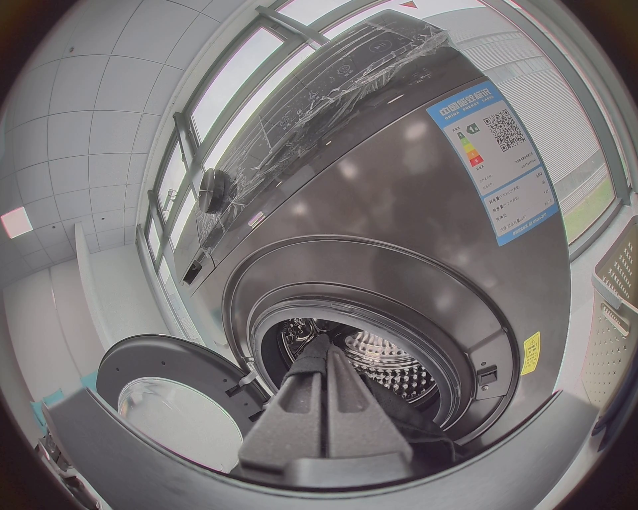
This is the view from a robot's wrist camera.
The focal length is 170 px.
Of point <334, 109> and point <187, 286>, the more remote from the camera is point <187, 286>.
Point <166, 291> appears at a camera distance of 100 inches.
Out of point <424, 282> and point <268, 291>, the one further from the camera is point <268, 291>.
